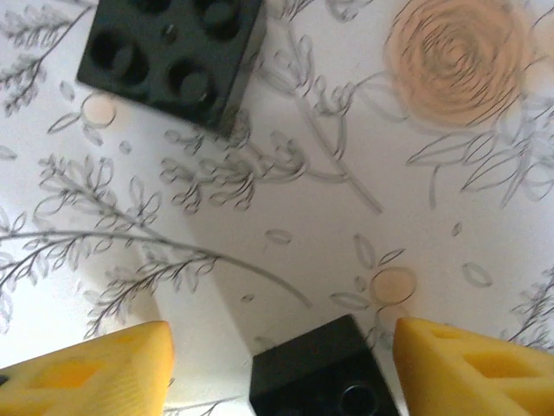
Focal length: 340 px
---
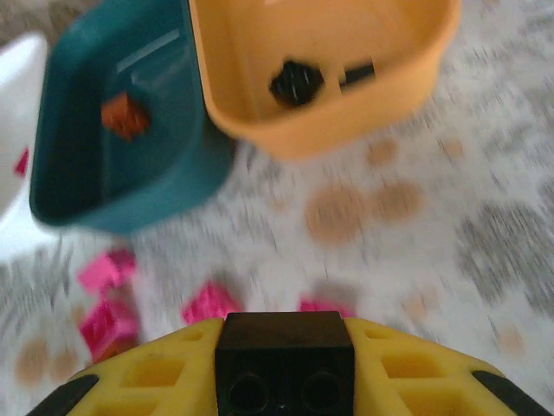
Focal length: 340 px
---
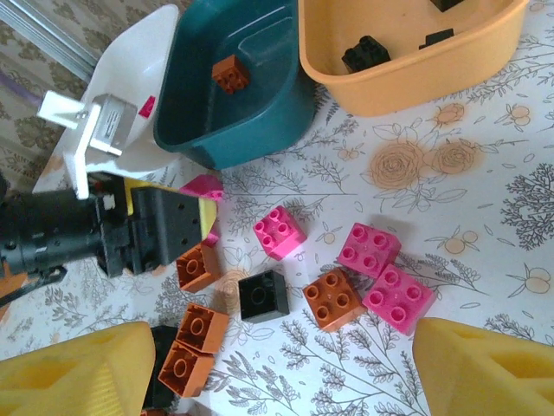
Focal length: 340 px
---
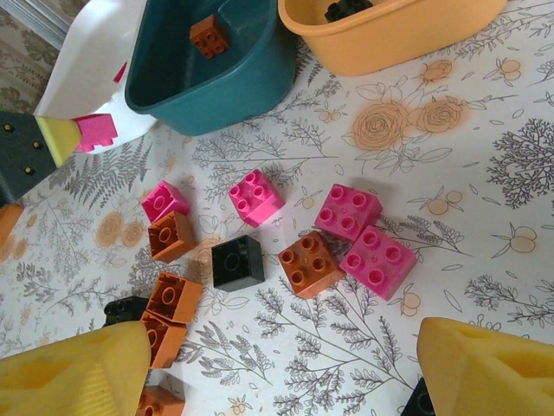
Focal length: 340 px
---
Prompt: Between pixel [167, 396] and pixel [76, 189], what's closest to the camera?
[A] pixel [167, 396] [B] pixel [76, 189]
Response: [A]

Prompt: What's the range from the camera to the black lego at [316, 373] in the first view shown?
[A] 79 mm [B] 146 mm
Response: [A]

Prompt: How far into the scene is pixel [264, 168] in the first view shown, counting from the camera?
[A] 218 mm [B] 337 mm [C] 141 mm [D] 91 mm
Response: [D]

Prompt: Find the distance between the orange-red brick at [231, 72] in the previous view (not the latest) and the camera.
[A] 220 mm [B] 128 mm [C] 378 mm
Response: [C]

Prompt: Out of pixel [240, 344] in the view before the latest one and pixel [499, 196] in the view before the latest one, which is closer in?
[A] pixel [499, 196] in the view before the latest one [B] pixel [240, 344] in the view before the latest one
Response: [A]

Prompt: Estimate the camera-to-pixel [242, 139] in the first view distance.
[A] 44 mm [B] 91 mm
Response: [B]

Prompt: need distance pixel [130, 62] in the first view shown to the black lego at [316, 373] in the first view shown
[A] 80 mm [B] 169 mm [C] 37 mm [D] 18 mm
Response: [A]

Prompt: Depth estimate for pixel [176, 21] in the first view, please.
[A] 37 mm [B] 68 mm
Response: [B]

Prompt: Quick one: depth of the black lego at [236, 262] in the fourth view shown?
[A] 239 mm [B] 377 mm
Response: [A]

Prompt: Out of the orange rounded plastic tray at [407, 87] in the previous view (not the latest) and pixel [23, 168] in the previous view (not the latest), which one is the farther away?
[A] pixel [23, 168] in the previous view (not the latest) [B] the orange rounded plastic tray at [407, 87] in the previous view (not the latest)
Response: [A]

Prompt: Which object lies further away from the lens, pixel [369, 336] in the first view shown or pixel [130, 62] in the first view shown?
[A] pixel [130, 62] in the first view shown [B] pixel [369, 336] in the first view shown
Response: [B]

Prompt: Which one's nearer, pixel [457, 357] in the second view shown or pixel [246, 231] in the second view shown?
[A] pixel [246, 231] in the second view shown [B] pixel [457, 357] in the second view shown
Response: [B]

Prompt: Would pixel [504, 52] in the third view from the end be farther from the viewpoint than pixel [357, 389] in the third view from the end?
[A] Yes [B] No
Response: [A]

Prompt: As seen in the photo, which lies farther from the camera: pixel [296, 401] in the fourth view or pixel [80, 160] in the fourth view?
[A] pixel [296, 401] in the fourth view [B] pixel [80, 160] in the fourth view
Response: [B]

